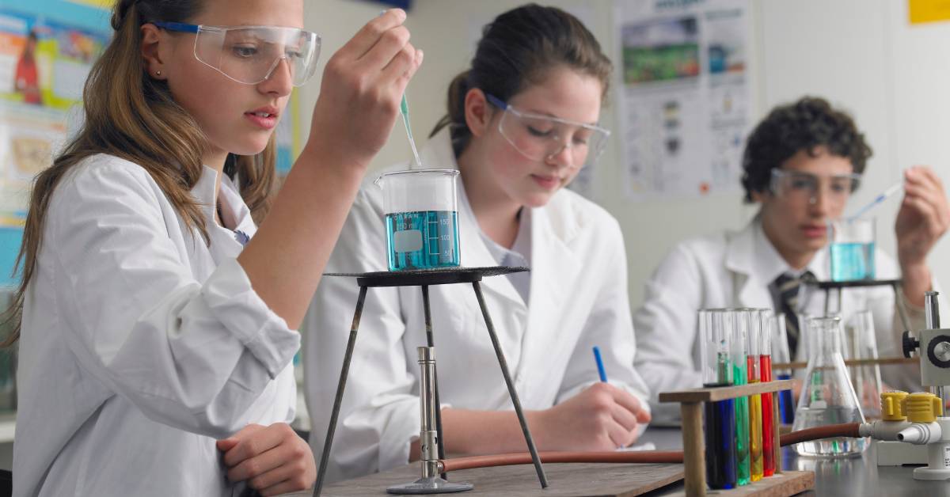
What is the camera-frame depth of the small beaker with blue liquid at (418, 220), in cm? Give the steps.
Edges: (418, 169), (418, 269)
Actual size across the view ≈ 11.5 cm
Size in the image = 269 - 169 = 100 px
Focal length ≈ 980 px
Depth = focal length × actual size / size in the image = 980 × 11.5 / 100 = 112.7 cm
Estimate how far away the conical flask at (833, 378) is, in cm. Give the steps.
Edges: (814, 317), (831, 458)
Actual size across the view ≈ 22.5 cm
Size in the image = √((831 - 814)² + (458 - 317)²) = 142 px
Depth = focal length × actual size / size in the image = 980 × 22.5 / 142 = 155.3 cm
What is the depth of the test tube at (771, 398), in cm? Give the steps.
Edges: (766, 310), (772, 476)
Actual size across the view ≈ 20.2 cm
Size in the image = √((772 - 766)² + (476 - 310)²) = 166 px
Depth = focal length × actual size / size in the image = 980 × 20.2 / 166 = 119.3 cm
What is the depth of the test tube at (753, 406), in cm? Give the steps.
Edges: (751, 309), (755, 480)
Actual size across the view ≈ 20.2 cm
Size in the image = √((755 - 751)² + (480 - 309)²) = 171 px
Depth = focal length × actual size / size in the image = 980 × 20.2 / 171 = 115.8 cm
